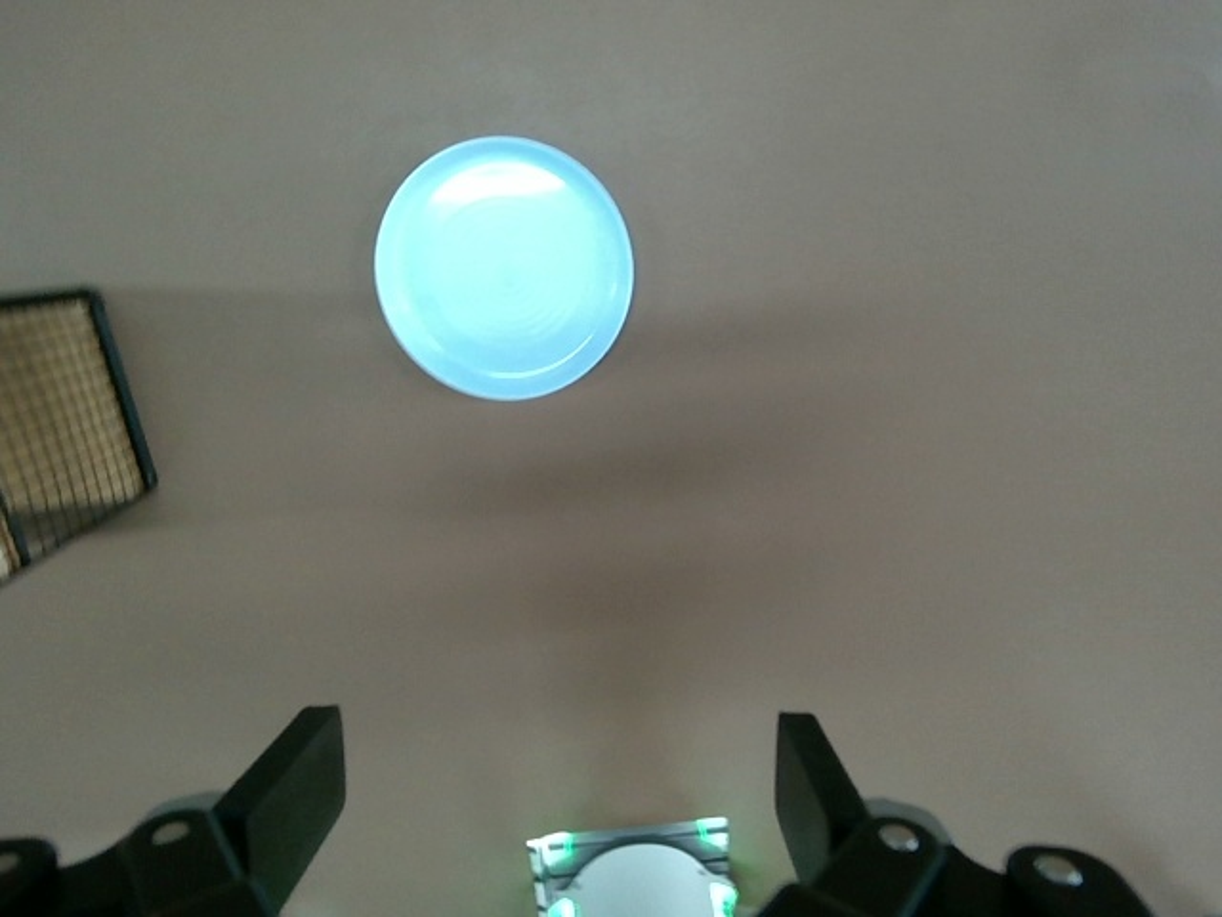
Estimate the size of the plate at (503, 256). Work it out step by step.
Actual span: about 18.5 cm
Opposite edges: (504, 138), (504, 398)
Apparent span = 398 - 138 = 260 px
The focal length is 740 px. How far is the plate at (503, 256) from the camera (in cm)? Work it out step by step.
Distance from the camera = focal length * actual span / apparent span = 740 * 18.5 / 260 = 52.7 cm
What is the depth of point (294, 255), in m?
0.540
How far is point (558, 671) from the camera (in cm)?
66.4
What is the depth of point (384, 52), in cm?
50.2
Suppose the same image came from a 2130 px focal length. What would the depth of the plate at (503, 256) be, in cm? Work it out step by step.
Distance from the camera = focal length * actual span / apparent span = 2130 * 18.5 / 260 = 151.6 cm
